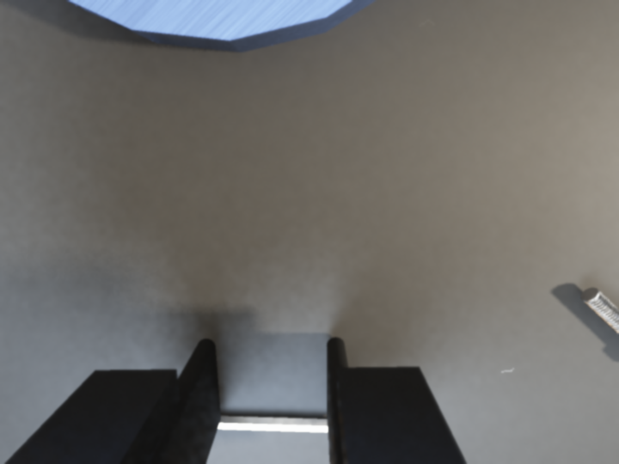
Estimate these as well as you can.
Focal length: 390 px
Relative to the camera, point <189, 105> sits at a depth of 79 mm.
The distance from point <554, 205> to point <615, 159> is 15 mm.
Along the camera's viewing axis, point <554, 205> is 83 mm out.
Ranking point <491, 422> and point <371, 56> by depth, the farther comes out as point <491, 422>.
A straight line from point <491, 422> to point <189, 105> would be 103 mm long.
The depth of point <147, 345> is 93 mm.
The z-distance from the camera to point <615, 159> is 80 mm.
